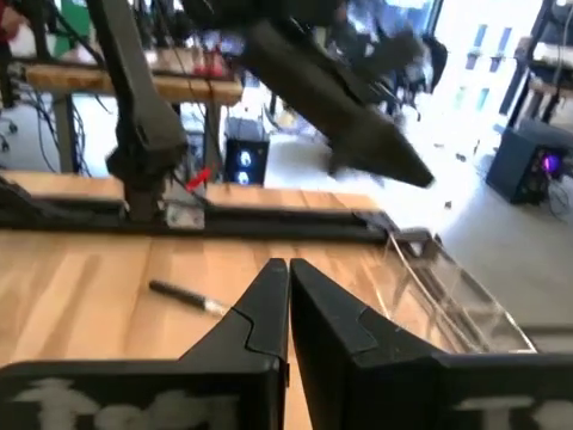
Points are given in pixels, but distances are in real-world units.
the point at (572, 243) ↔ the point at (143, 326) distance: 299.1cm.
the point at (504, 137) ↔ the point at (48, 312) distance: 346.7cm.
the point at (84, 96) ↔ the point at (392, 161) distance: 135.8cm.
which nearer the point at (48, 312) or the point at (84, 96): The point at (48, 312).
depth at the point at (392, 161): 34.5cm.
viewer distance to the point at (572, 243): 262.4cm.
